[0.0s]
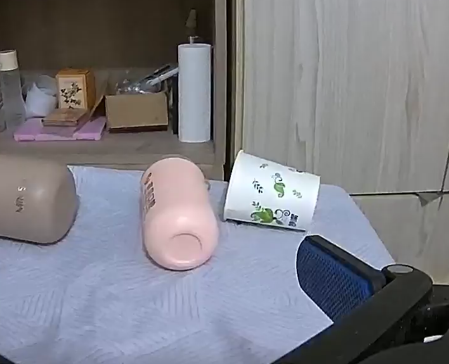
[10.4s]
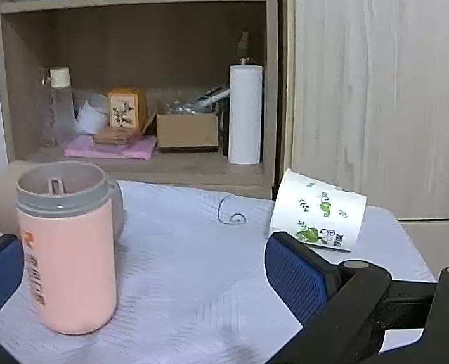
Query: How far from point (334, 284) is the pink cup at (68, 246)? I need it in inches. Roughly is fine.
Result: 8
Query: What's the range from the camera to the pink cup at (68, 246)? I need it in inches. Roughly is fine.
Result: 11
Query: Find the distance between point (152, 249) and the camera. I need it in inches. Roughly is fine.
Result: 17
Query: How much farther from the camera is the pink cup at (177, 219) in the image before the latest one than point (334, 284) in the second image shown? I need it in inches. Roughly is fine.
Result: 10
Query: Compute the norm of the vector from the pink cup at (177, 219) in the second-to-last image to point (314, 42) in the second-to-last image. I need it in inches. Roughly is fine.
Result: 17
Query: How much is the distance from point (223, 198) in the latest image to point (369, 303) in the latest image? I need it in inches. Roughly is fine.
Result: 17
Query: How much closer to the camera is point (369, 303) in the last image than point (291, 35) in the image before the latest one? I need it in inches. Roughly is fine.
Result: 23
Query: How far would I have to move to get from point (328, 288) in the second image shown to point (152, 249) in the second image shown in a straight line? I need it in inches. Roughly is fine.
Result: 13
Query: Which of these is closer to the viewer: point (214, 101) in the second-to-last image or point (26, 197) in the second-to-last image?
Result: point (26, 197) in the second-to-last image
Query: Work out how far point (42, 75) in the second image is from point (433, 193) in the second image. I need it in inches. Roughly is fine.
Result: 30
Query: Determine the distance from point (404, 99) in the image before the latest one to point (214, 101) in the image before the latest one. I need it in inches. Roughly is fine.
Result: 13
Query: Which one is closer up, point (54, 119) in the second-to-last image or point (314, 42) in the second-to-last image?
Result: point (314, 42) in the second-to-last image
